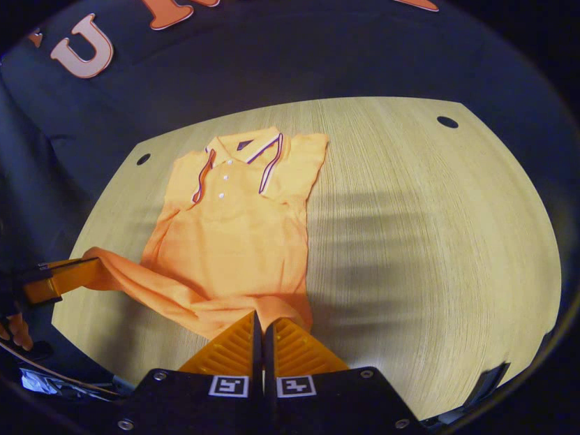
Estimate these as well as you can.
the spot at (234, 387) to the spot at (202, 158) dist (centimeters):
47.4
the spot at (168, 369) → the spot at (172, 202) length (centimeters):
31.7
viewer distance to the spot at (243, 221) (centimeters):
31.9
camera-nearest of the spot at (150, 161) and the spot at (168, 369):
spot at (168, 369)
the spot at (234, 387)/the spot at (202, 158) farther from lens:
spot at (202, 158)
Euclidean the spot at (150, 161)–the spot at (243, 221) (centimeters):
42.8
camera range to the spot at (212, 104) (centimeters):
53.4
